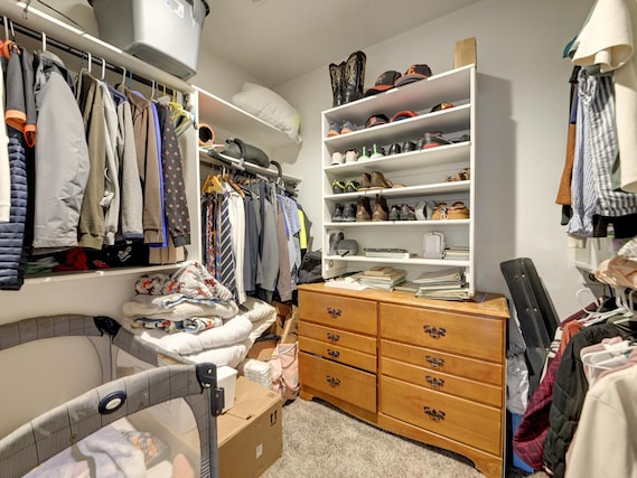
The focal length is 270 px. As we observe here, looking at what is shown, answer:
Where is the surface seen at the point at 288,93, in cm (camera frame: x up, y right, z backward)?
(139, -30, -256)

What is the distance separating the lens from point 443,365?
1404 mm

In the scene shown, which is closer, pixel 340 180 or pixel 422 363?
pixel 422 363

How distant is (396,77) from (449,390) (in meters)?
1.86

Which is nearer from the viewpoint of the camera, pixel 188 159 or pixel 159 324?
pixel 159 324

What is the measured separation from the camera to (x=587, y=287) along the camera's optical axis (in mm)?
1567

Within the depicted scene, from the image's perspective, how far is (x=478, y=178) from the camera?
5.96 ft

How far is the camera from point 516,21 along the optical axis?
1697 millimetres

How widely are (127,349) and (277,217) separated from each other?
1.14 meters

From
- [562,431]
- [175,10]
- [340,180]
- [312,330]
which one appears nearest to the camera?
[562,431]

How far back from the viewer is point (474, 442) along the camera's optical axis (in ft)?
4.40

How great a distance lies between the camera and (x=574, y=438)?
73 centimetres

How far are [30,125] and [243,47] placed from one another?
1733mm

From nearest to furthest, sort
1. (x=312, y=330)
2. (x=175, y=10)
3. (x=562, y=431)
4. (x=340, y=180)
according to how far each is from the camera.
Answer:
1. (x=562, y=431)
2. (x=175, y=10)
3. (x=312, y=330)
4. (x=340, y=180)

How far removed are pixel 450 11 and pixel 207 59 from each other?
5.77 feet

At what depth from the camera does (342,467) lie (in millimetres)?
1345

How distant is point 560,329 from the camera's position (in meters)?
1.15

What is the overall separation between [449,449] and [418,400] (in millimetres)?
253

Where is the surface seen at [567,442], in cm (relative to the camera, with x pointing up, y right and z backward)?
(-56, 68, -78)

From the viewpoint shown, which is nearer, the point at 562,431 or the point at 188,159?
the point at 562,431

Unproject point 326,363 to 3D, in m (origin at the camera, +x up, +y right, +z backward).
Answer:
(-0.80, 0.04, -1.74)

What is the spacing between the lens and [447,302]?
1.48 metres

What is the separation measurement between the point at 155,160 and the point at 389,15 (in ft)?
5.91
